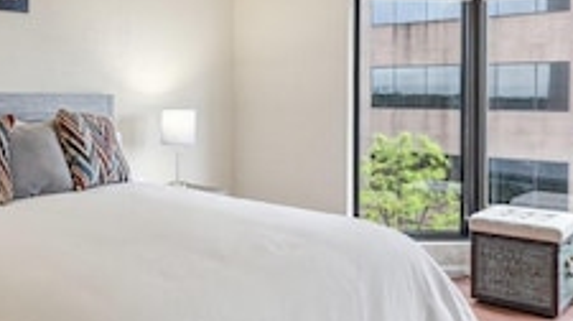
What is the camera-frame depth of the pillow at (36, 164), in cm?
314.3
